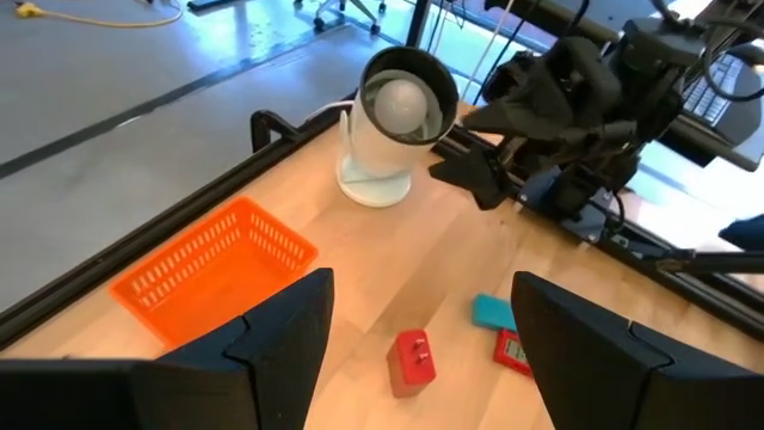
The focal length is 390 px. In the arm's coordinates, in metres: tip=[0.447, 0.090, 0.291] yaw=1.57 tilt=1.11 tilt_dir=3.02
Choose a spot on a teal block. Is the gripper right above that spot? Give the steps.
Teal block: pixel (492, 314)
Where the gripper would land: below the picture
Gap right in the picture: about 0.174 m
Gap up in the picture: about 0.156 m
Picture right, in the arm's axes = (cos(yaw), sin(yaw)) = (cos(1.57), sin(1.57)) = (0.001, 1.000)
Picture up, in the arm's axes = (-sin(yaw), cos(yaw)) = (-1.000, 0.001)
Move = gap right * picture right + gap up * picture up = 0.174 * (0.001, 1.000) + 0.156 * (-1.000, 0.001) = (-0.156, 0.174) m
New position = tip + move = (0.447, 0.090) + (-0.156, 0.174) = (0.291, 0.264) m
Length of the move = sqrt((-0.156)^2 + 0.174^2) = 0.234 m
Lined up (within 0.02 m)? 0.234 >= 0.02, so no
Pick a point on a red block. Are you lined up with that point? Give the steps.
Red block: pixel (410, 356)
Where the gripper would land: below the picture
Gap right in the picture: about 0.065 m
Gap up in the picture: about 0.083 m
Picture right, in the arm's axes = (cos(yaw), sin(yaw)) = (cos(1.57), sin(1.57)) = (0.001, 1.000)
Picture up, in the arm's axes = (-sin(yaw), cos(yaw)) = (-1.000, 0.001)
Move = gap right * picture right + gap up * picture up = 0.065 * (0.001, 1.000) + 0.083 * (-1.000, 0.001) = (-0.083, 0.065) m
New position = tip + move = (0.447, 0.090) + (-0.083, 0.065) = (0.364, 0.155) m
Length of the move = sqrt((-0.083)^2 + 0.065^2) = 0.105 m
Lined up (within 0.02 m)? 0.105 >= 0.02, so no
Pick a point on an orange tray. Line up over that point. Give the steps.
Orange tray: pixel (236, 257)
Where the gripper would land: below the picture
Gap right in the picture: about -0.116 m
Gap up in the picture: about 0.201 m
Picture right, in the arm's axes = (cos(yaw), sin(yaw)) = (cos(1.57), sin(1.57)) = (0.001, 1.000)
Picture up, in the arm's axes = (-sin(yaw), cos(yaw)) = (-1.000, 0.001)
Move = gap right * picture right + gap up * picture up = -0.116 * (0.001, 1.000) + 0.201 * (-1.000, 0.001) = (-0.201, -0.116) m
New position = tip + move = (0.447, 0.090) + (-0.201, -0.116) = (0.246, -0.026) m
Length of the move = sqrt((-0.201)^2 + (-0.116)^2) = 0.232 m
Lined up to begin with (within 0.02 m)? 0.232 >= 0.02, so no
